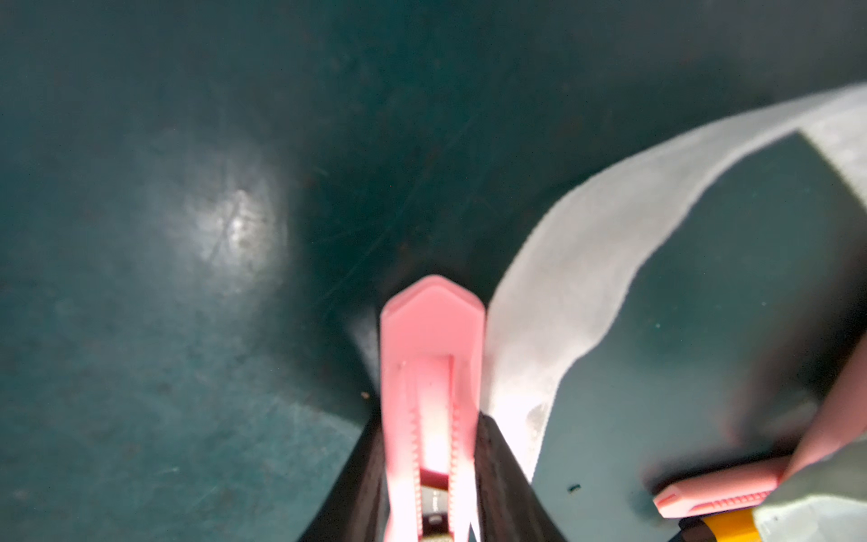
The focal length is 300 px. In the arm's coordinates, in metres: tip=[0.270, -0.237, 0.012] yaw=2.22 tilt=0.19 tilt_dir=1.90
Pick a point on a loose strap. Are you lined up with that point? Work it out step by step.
Loose strap: at (585, 263)
Where the gripper would land: (431, 435)
Error right in the image ≈ 0.041 m
Error up in the image ≈ 0.053 m
Image right, in the arm's axes = (cos(yaw), sin(yaw)) = (cos(2.22), sin(2.22)) = (-0.605, 0.797)
Image up, in the arm's axes = (-sin(yaw), cos(yaw)) = (-0.797, -0.605)
Move = error right × image right + error up × image up = 0.041 × (-0.605, 0.797) + 0.053 × (-0.797, -0.605) = (-0.067, 0.001) m
New position = tip + move = (0.270, -0.237) + (-0.067, 0.001) = (0.203, -0.236) m
Distance to move = √((-0.067)² + 0.001²) = 0.067 m
Lined up (within 0.02 m)? 0.067 ≥ 0.02, so no
